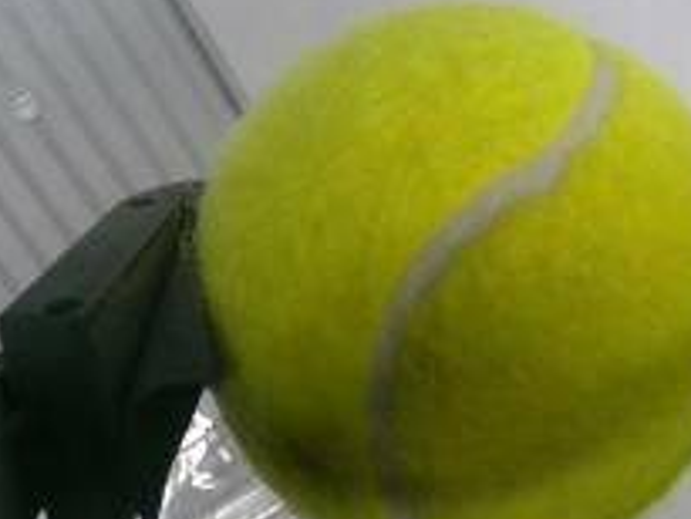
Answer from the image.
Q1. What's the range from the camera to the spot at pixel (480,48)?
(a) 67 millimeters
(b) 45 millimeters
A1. (a) 67 millimeters

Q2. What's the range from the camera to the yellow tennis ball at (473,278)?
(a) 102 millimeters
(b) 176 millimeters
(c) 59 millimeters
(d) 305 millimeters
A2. (c) 59 millimeters

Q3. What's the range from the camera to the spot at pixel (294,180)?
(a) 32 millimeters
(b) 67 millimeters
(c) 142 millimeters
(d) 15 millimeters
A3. (b) 67 millimeters

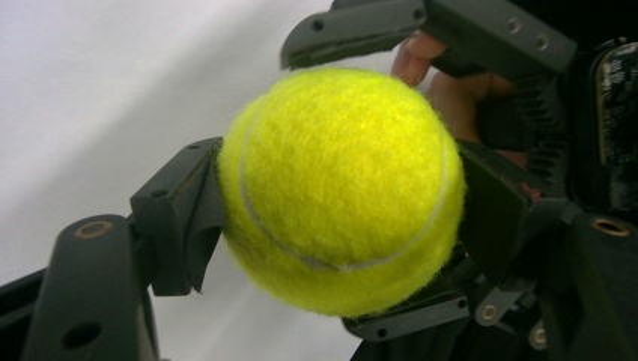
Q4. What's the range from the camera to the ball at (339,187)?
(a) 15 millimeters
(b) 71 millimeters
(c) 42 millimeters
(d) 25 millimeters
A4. (b) 71 millimeters

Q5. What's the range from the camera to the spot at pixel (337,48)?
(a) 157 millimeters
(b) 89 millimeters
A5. (b) 89 millimeters

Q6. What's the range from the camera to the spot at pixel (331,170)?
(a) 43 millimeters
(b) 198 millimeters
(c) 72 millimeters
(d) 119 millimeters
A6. (c) 72 millimeters

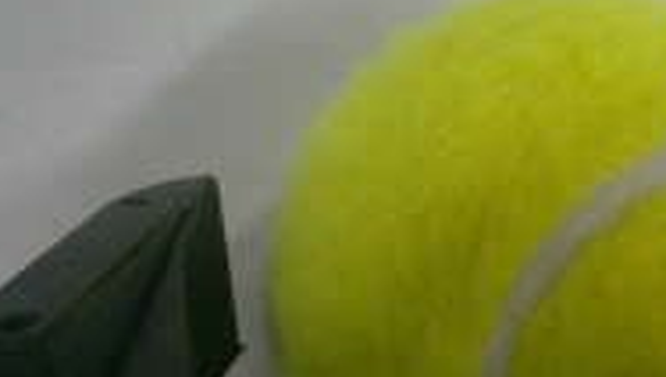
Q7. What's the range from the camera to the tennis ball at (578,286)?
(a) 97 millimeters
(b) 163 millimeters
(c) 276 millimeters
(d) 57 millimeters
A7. (d) 57 millimeters

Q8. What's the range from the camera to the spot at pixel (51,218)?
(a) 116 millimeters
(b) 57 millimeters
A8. (a) 116 millimeters

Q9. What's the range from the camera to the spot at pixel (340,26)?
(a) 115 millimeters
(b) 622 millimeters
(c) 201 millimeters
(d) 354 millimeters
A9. (a) 115 millimeters

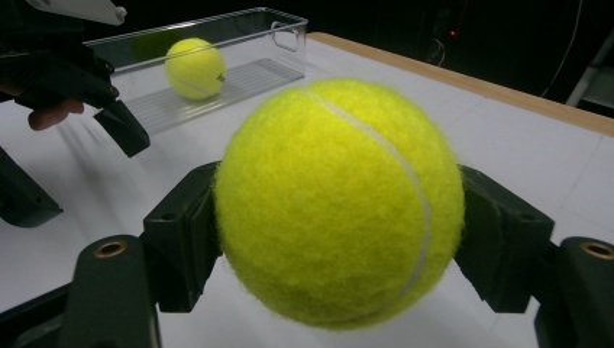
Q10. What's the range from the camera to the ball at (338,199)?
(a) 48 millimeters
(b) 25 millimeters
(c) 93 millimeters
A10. (a) 48 millimeters

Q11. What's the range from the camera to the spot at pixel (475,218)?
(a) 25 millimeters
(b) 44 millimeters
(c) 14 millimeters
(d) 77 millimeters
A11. (d) 77 millimeters

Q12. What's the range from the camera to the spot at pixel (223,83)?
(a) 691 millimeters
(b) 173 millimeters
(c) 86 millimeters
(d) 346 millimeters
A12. (d) 346 millimeters

